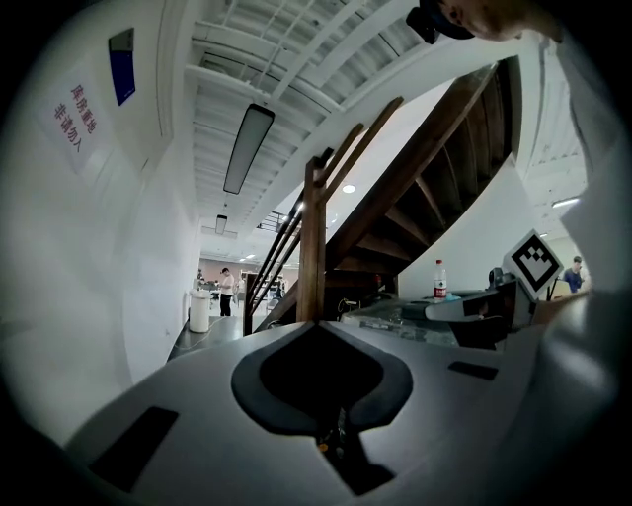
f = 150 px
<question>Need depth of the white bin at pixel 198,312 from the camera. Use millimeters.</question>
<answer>2378</answer>
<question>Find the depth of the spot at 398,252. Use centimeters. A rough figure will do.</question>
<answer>140</answer>
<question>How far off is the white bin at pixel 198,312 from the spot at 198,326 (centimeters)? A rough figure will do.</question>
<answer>28</answer>
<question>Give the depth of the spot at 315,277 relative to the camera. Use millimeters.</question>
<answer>1068</answer>
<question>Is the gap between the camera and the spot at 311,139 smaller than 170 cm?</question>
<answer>Yes</answer>
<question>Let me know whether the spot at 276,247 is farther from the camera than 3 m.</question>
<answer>No</answer>
